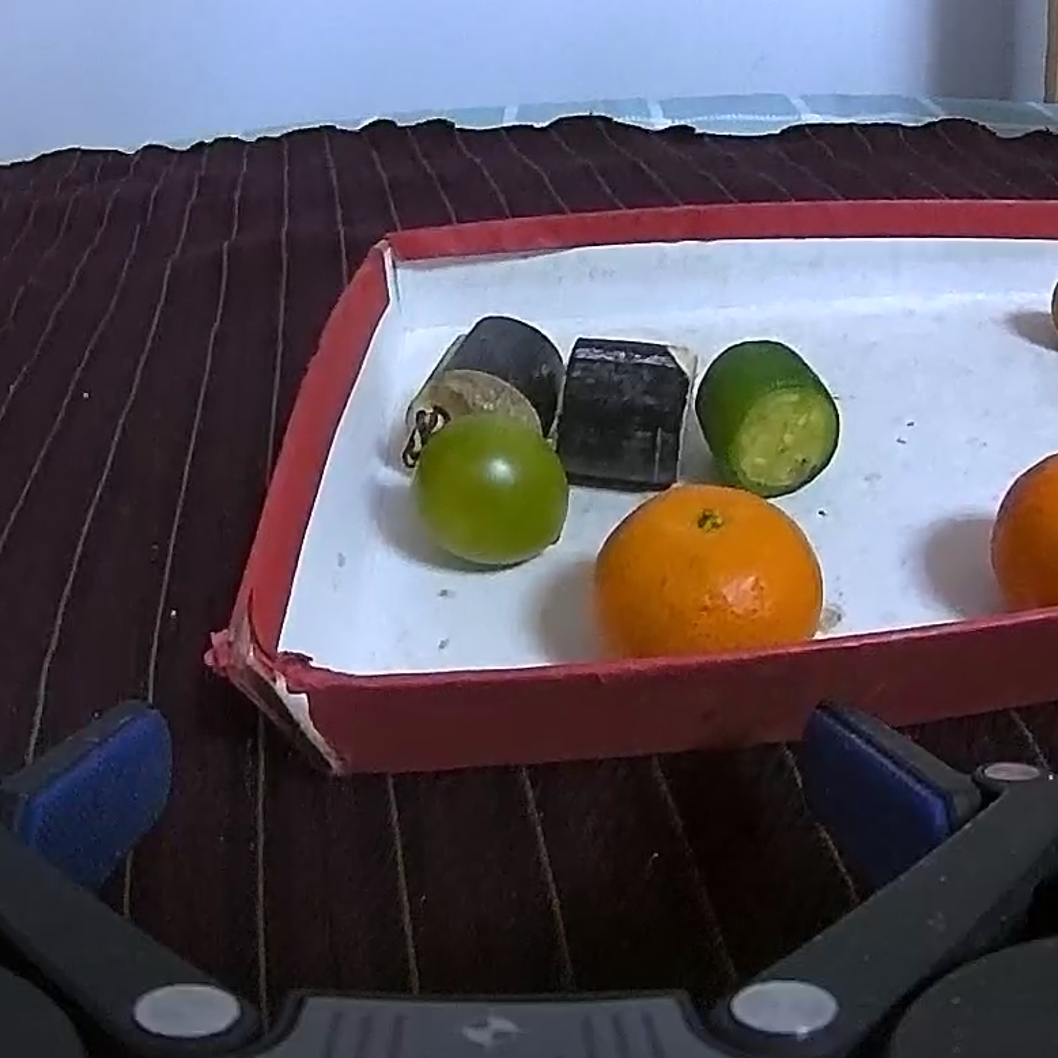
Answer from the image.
| depth order the red-rimmed white tray located at (932,418) vs the green lime located at (486,479) - farther | The red-rimmed white tray. |
| width across the green lime located at (486,479) | 0.033 m. |
